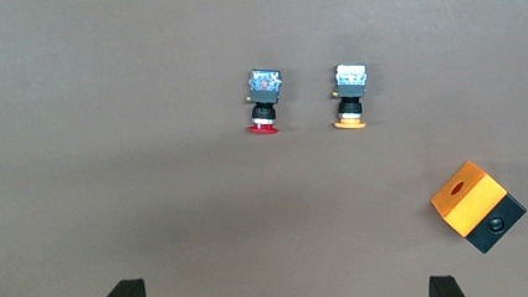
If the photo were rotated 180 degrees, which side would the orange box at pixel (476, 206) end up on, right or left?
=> left
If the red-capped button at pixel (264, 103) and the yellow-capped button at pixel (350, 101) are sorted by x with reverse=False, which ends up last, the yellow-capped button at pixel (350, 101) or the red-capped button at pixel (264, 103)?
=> the yellow-capped button
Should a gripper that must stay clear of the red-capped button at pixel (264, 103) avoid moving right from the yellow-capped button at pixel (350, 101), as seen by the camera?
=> no
